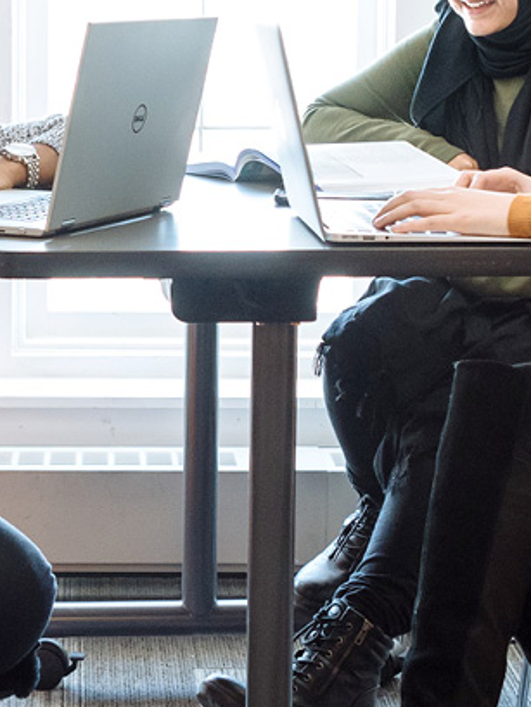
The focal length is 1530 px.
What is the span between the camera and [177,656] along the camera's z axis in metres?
2.54

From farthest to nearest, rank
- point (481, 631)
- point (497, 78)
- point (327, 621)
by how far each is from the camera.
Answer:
point (497, 78)
point (327, 621)
point (481, 631)

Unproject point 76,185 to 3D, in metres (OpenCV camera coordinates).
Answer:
(-0.19, -0.17, 1.55)

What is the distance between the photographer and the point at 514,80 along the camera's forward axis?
2294 mm

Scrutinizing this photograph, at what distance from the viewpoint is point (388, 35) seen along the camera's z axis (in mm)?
2989

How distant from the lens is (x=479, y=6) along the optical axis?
224 cm

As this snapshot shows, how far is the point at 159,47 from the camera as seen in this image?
1629mm

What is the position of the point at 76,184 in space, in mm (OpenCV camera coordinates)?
(-190, -171, 1550)

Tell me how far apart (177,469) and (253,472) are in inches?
44.2

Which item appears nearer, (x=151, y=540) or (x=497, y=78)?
(x=497, y=78)

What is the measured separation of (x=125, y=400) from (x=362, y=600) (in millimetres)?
1105

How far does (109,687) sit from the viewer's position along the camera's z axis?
7.91 ft

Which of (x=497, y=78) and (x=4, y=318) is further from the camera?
(x=4, y=318)

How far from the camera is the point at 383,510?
80.7 inches

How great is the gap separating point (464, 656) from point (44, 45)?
69.6 inches

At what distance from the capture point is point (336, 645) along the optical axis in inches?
75.0

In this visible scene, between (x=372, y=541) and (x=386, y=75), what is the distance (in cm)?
78

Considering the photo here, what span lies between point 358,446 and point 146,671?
554 millimetres

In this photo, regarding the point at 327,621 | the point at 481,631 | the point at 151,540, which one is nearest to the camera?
the point at 481,631

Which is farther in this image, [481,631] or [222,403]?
[222,403]

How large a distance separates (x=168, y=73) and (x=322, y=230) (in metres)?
0.28

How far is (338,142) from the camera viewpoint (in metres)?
2.27

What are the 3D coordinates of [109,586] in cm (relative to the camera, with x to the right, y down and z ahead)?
(-29, 43, 283)
